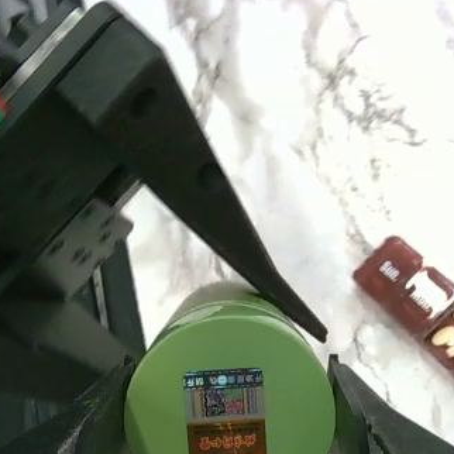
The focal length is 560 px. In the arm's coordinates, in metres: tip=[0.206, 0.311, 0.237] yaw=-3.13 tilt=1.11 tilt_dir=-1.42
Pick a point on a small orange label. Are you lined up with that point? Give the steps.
Small orange label: at (230, 447)
Going straight down, the gripper lands at: (234, 376)
Error right in the picture ≈ 0.006 m
Error up in the picture ≈ -0.017 m
Picture right, in the arm's axes = (cos(yaw), sin(yaw)) = (cos(-3.13), sin(-3.13)) = (-1.000, -0.012)
Picture up, in the arm's axes = (-sin(yaw), cos(yaw)) = (0.012, -1.000)
Move = error right × picture right + error up × picture up = 0.006 × (-1.000, -0.012) + (-0.017) × (0.012, -1.000) = (-0.006, 0.017) m
Goal = tip + move = (0.206, 0.311) + (-0.006, 0.017) = (0.200, 0.328) m
Length of the move = √((-0.006)² + 0.017²) = 0.018 m
Lined up (within 0.02 m)? 0.018 < 0.02, so yes
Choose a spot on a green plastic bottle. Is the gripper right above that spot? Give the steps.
Green plastic bottle: at (230, 406)
Going straight down, the gripper lands at: (234, 376)
Error right in the picture ≈ 0.006 m
Error up in the picture ≈ -0.008 m
Picture right, in the arm's axes = (cos(yaw), sin(yaw)) = (cos(-3.13), sin(-3.13)) = (-1.000, -0.012)
Picture up, in the arm's axes = (-sin(yaw), cos(yaw)) = (0.012, -1.000)
Move = error right × picture right + error up × picture up = 0.006 × (-1.000, -0.012) + (-0.008) × (0.012, -1.000) = (-0.006, 0.008) m
Goal = tip + move = (0.206, 0.311) + (-0.006, 0.008) = (0.200, 0.319) m
Length of the move = √((-0.006)² + 0.008²) = 0.010 m
Lined up (within 0.02 m)? 0.010 < 0.02, so yes
